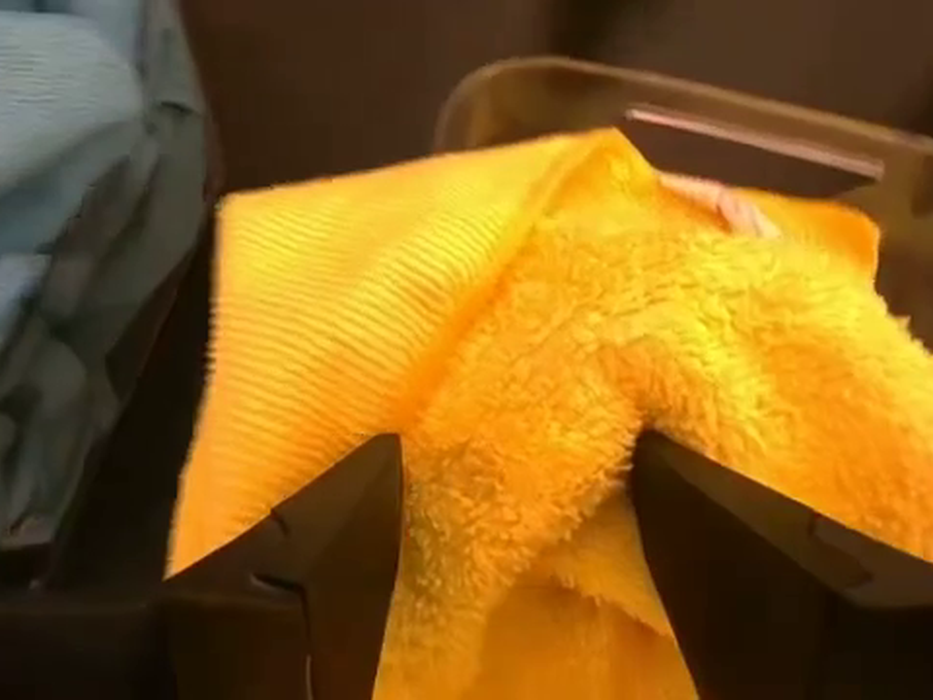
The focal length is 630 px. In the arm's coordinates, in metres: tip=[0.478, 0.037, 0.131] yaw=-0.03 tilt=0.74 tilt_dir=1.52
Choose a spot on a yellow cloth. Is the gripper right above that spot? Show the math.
Yellow cloth: pixel (492, 302)
Going straight down, the gripper lands at: (518, 460)
Offset right in the picture ≈ -0.004 m
Offset up in the picture ≈ 0.027 m
Picture right, in the arm's axes = (cos(yaw), sin(yaw)) = (cos(-0.03), sin(-0.03)) = (1.000, -0.030)
Picture up, in the arm's axes = (-sin(yaw), cos(yaw)) = (0.030, 1.000)
Move = offset right * picture right + offset up * picture up = -0.004 * (1.000, -0.030) + 0.027 * (0.030, 1.000) = (-0.003, 0.027) m
Goal = tip + move = (0.478, 0.037) + (-0.003, 0.027) = (0.475, 0.064) m
Length of the move = sqrt((-0.003)^2 + 0.027^2) = 0.027 m
Lined up (within 0.02 m)? 0.027 >= 0.02, so no
